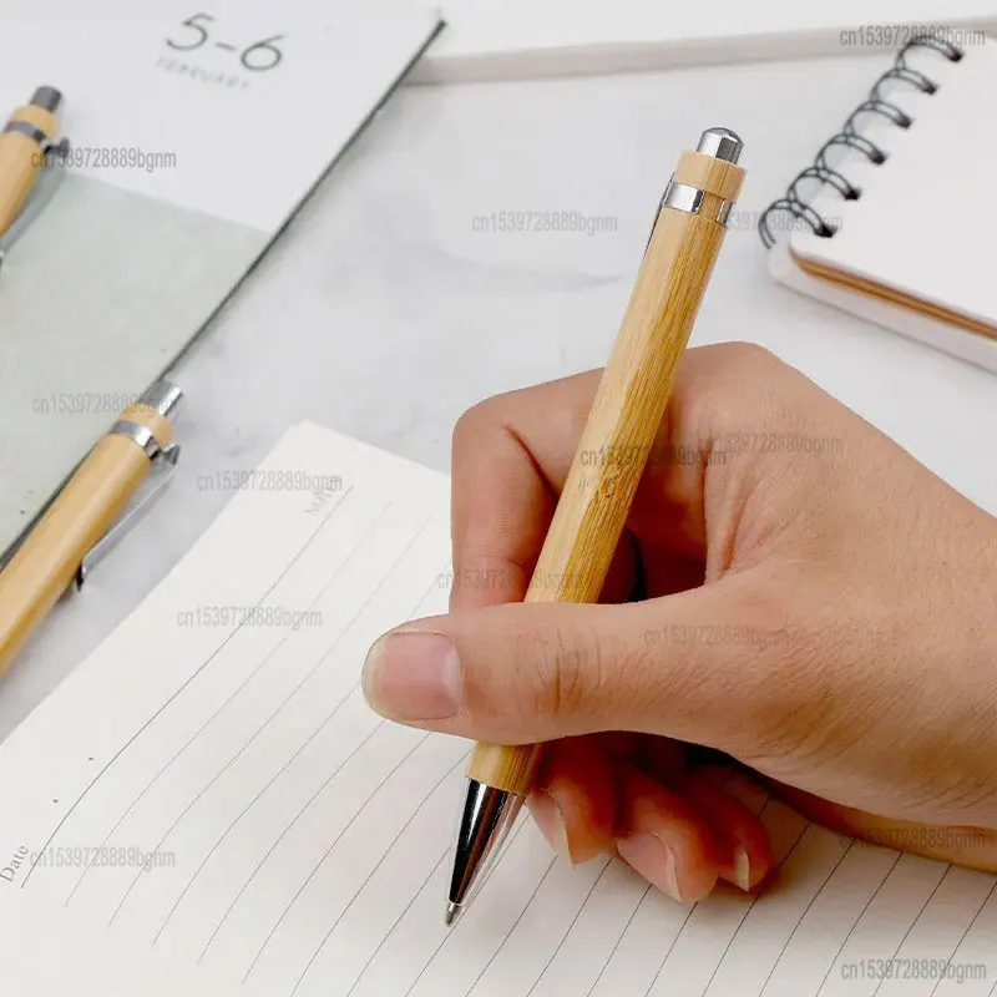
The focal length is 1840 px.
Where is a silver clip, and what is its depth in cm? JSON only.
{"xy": [132, 511], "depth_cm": 33.5}
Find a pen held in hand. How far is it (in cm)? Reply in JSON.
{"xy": [615, 477], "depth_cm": 27.6}
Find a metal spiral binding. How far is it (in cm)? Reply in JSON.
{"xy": [858, 140], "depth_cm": 38.1}
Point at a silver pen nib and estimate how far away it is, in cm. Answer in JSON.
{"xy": [479, 840], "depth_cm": 27.8}
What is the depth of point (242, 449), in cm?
34.8
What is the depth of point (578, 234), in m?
0.381
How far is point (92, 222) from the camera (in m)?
0.372
